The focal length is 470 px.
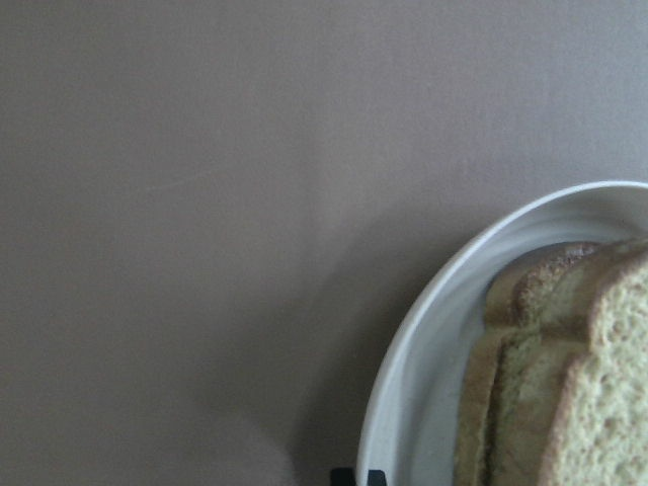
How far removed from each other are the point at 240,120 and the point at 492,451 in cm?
13.1

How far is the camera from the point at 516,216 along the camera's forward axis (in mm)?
166

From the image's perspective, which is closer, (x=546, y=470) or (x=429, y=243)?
(x=546, y=470)

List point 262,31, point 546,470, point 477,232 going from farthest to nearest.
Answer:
point 477,232 → point 262,31 → point 546,470

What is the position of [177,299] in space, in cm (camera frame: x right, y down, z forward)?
(-4.6, 1.7, 14.9)

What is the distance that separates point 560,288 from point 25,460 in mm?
171

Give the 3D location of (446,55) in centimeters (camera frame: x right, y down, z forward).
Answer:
(4.3, -6.7, 16.6)

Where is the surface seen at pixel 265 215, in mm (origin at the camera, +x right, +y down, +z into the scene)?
(-19, -10, 154)

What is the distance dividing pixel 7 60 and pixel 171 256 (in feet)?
0.238

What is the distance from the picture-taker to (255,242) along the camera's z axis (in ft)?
0.505

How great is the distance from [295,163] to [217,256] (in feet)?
0.130

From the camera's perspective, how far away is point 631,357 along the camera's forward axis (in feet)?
0.440

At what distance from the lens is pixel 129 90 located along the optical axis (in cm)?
14.3

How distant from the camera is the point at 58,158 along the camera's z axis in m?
0.139

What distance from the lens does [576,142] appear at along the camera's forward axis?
7.13 inches

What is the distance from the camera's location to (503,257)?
16.8 centimetres

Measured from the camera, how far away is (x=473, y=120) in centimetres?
17.0

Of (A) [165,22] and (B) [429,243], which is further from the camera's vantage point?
(B) [429,243]

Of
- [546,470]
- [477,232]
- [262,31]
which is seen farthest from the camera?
[477,232]

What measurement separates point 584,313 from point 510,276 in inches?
1.16

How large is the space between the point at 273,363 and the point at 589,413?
0.095m

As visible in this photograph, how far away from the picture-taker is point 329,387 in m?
0.162

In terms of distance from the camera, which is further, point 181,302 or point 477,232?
point 477,232
